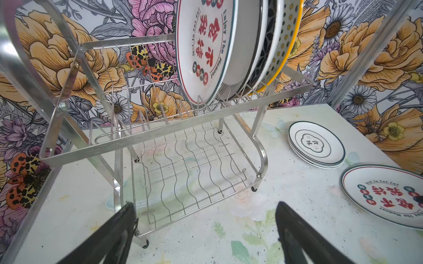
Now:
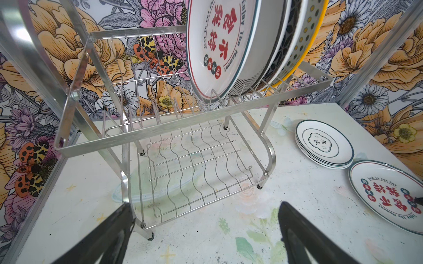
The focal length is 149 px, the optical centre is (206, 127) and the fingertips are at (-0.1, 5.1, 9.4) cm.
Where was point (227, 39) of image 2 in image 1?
[212, 47]
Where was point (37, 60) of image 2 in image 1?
[24, 73]
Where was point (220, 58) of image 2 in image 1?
[207, 65]
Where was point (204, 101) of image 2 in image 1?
[193, 106]
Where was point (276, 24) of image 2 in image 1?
[254, 33]
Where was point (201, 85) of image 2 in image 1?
[190, 91]
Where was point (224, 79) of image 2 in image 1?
[210, 86]
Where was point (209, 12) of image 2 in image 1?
[195, 21]
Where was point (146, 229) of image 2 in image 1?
[140, 236]
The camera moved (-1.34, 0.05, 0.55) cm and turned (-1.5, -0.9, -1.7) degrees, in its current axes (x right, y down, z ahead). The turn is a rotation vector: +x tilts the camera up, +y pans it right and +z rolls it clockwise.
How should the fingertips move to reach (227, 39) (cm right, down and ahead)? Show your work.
In image 1: (212, 47)
Lens distortion: small
With the camera's turn undone = (212, 47) rotated by (1.5, 0.9, 1.7) degrees = (217, 42)
Shift in x = 217 - 227 = -10 px
Pixels from centre = 217 - 206 = 11 px
Depth = (focal length * move right - pixels from centre * move ahead) / shift = (149 * (-1.34) - 11 * 0.55) / (-10) = (-199.66 - 6.05) / (-10) = -205.71 / (-10) = 20.6 cm
Right of the camera ≈ 3.0 cm
Down from the camera ≈ -11.4 cm
From the fingertips = (right, down, depth) - fingertips = (3.0, -11.4, 20.6) - (-0.1, 5.1, 9.4) = (3.1, -16.5, 11.2) cm
Between the fingers? no
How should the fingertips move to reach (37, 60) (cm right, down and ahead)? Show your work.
In image 1: (24, 73)
Lens distortion: small
With the camera's turn undone = (24, 73) rotated by (1.5, 0.9, 1.7) degrees = (30, 64)
Shift in x = 30 - 37 = -7 px, too small to triangulate
Estimated depth ≈ 12.6 cm
Right of the camera ≈ -14.3 cm
Down from the camera ≈ -5.3 cm
From the fingertips = (right, down, depth) - fingertips = (-14.3, -5.3, 12.6) - (-0.1, 5.1, 9.4) = (-14.2, -10.4, 3.2) cm
Between the fingers? no
